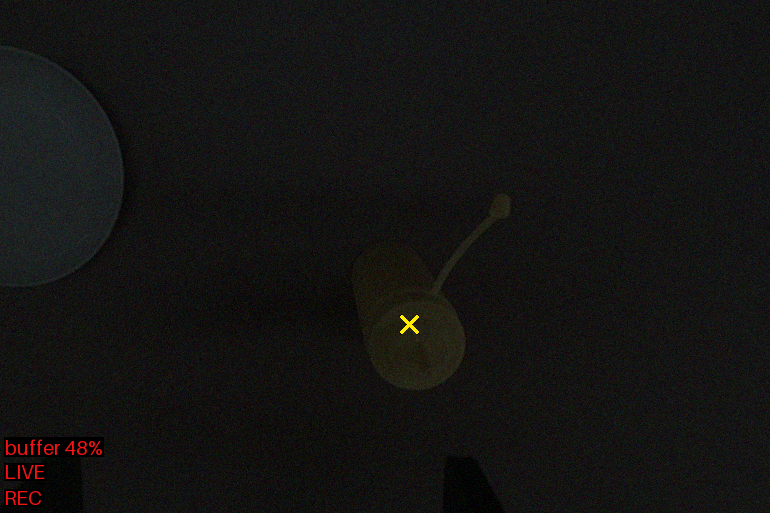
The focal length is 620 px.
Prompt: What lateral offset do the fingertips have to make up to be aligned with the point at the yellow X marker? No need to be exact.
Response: 7 cm to the right

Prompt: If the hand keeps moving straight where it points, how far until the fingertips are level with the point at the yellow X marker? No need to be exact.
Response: 22 cm

